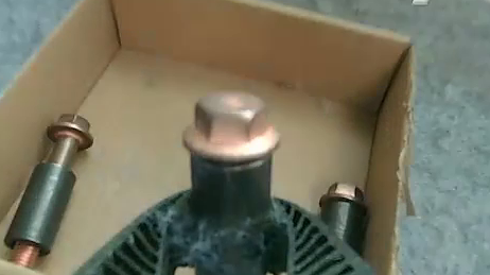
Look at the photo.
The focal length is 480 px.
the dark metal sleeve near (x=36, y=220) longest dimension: 3.3 cm.
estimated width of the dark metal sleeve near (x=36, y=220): 1.8 cm.
